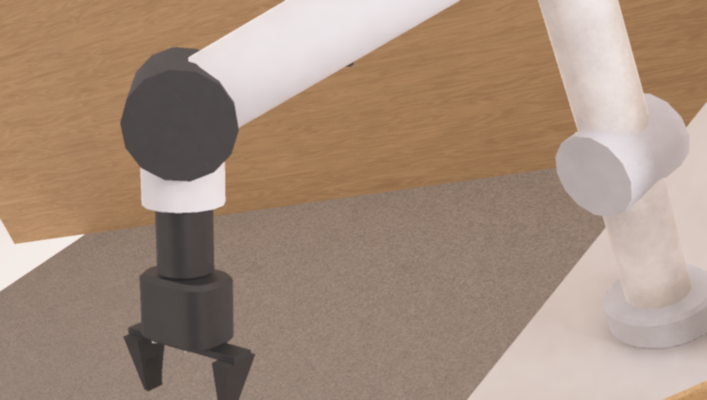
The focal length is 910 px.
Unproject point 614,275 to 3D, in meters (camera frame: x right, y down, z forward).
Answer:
(0.307, 0.089, 1.074)

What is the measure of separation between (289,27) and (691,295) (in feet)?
1.731

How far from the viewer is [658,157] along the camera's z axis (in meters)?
0.859

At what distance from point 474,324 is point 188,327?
7.427 ft

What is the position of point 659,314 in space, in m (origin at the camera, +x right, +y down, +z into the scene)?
(0.307, 0.115, 0.916)

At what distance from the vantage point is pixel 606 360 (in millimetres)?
937

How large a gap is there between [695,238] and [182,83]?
0.705 m

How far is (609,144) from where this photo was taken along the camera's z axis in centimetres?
84.1

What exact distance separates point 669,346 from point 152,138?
0.567 metres

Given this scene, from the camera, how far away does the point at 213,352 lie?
695mm

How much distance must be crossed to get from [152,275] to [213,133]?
0.432 ft

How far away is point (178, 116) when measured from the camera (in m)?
0.637

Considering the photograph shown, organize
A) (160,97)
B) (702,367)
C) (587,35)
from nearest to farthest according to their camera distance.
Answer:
(160,97) < (587,35) < (702,367)

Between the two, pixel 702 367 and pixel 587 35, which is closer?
pixel 587 35

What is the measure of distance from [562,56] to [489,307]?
2151 millimetres

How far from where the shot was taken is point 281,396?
113.80 inches

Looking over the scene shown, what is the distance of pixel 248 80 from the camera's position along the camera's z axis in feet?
2.119

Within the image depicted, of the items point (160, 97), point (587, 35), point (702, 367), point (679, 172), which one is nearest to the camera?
point (160, 97)

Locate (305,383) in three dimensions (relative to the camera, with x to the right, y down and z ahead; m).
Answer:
(-0.153, 0.585, 2.907)

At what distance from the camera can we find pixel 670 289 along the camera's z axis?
0.917 meters

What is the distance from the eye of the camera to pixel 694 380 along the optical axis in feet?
2.837

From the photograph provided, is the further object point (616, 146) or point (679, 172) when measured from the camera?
point (679, 172)

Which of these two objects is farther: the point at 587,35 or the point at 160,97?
the point at 587,35
